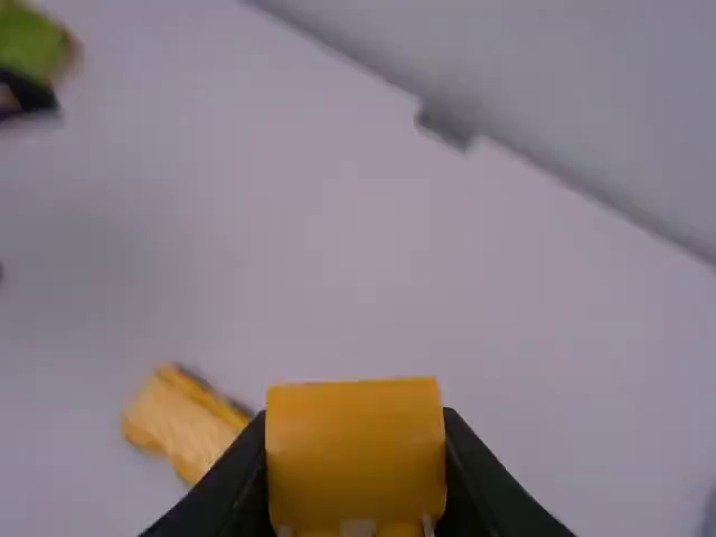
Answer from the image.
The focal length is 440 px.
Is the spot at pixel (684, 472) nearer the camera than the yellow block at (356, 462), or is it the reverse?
the yellow block at (356, 462)
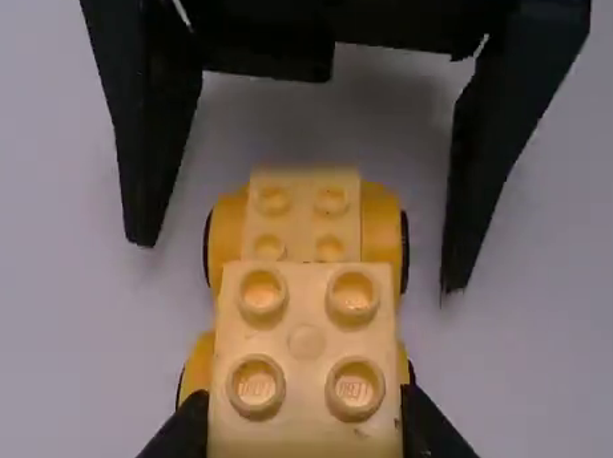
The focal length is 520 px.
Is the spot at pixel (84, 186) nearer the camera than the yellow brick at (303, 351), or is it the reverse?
the yellow brick at (303, 351)
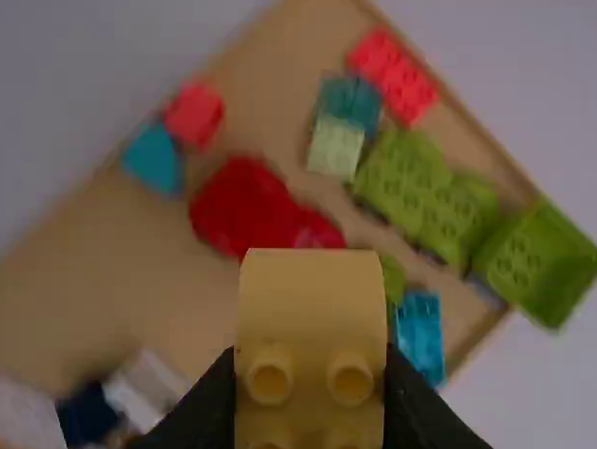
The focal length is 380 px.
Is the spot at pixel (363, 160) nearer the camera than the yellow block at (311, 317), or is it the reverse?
the yellow block at (311, 317)
